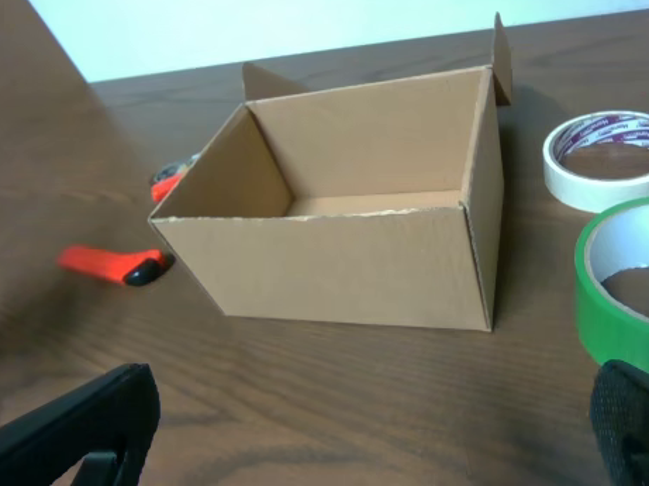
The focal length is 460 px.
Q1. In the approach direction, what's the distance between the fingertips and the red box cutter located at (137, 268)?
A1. 25.9 centimetres.

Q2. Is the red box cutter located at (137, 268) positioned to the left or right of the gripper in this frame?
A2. From what I can see, left.

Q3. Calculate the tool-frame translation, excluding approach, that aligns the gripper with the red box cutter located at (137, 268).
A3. The gripper should go 19.8 centimetres to the left and 11.5 centimetres down.

